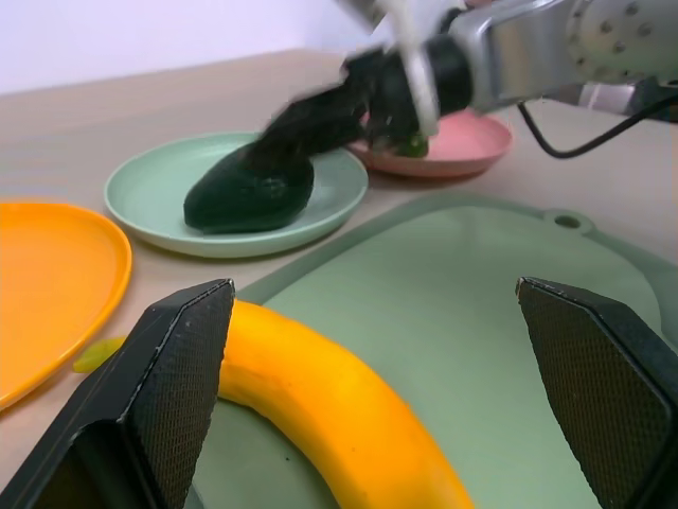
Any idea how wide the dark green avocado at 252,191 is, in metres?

The breadth of the dark green avocado at 252,191 is about 0.054 m.

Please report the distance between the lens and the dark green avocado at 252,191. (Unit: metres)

From the viewpoint of this photo, the dark green avocado at 252,191 is 0.259 m away.

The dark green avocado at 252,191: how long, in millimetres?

At full length, the dark green avocado at 252,191 measures close to 77 mm.

